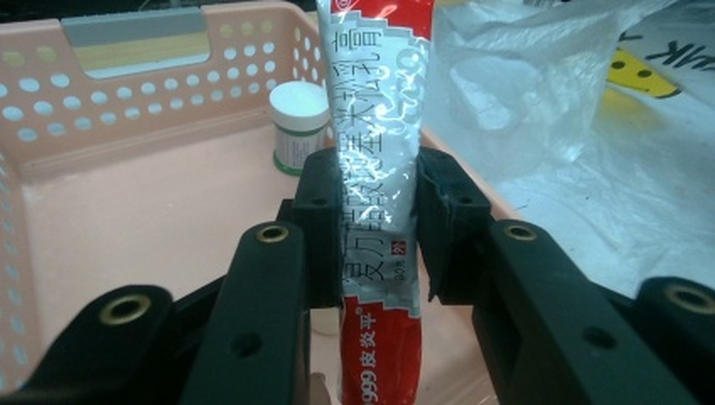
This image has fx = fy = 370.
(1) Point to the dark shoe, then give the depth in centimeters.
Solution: Not in the image
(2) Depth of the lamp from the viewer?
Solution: No lamp visible
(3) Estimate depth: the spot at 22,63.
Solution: 20.9 cm
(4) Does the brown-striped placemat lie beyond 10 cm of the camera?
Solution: No brown-striped placemat visible
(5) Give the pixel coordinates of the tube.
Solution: 378,169
